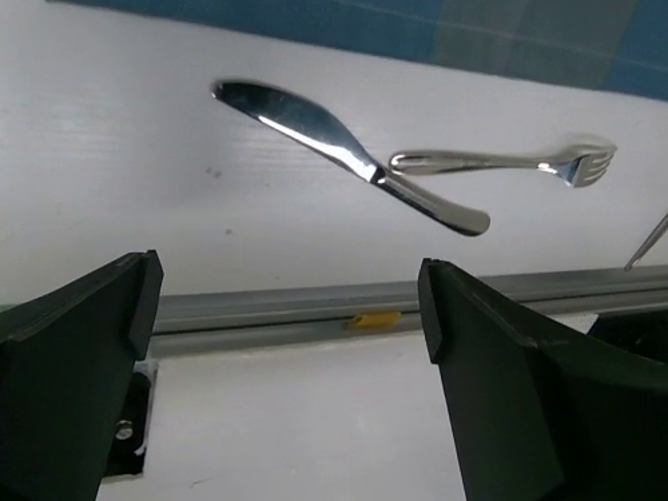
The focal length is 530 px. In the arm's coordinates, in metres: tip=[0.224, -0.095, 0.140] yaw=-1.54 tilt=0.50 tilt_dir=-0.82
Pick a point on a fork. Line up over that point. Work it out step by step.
Fork: pixel (579, 164)
Going straight down, the gripper lands at: (193, 107)
Error right in the image ≈ 0.258 m
Error up in the image ≈ -0.073 m
Image right, in the arm's axes = (cos(yaw), sin(yaw)) = (cos(-1.54), sin(-1.54)) = (0.031, -1.000)
Image up, in the arm's axes = (-sin(yaw), cos(yaw)) = (1.000, 0.031)
Move = error right × image right + error up × image up = 0.258 × (0.031, -1.000) + (-0.073) × (1.000, 0.031) = (-0.065, -0.260) m
New position = tip + move = (0.224, -0.095) + (-0.065, -0.260) = (0.159, -0.355) m
Distance to move = √((-0.065)² + (-0.260)²) = 0.268 m
Already lined up (within 0.02 m)? 0.268 ≥ 0.02, so no
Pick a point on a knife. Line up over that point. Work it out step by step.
Knife: pixel (294, 116)
Going straight down, the gripper lands at: (193, 107)
Error right in the image ≈ 0.052 m
Error up in the image ≈ -0.012 m
Image right, in the arm's axes = (cos(yaw), sin(yaw)) = (cos(-1.54), sin(-1.54)) = (0.031, -1.000)
Image up, in the arm's axes = (-sin(yaw), cos(yaw)) = (1.000, 0.031)
Move = error right × image right + error up × image up = 0.052 × (0.031, -1.000) + (-0.012) × (1.000, 0.031) = (-0.010, -0.052) m
New position = tip + move = (0.224, -0.095) + (-0.010, -0.052) = (0.214, -0.147) m
Distance to move = √((-0.010)² + (-0.052)²) = 0.053 m
Already lined up (within 0.02 m)? 0.053 ≥ 0.02, so no
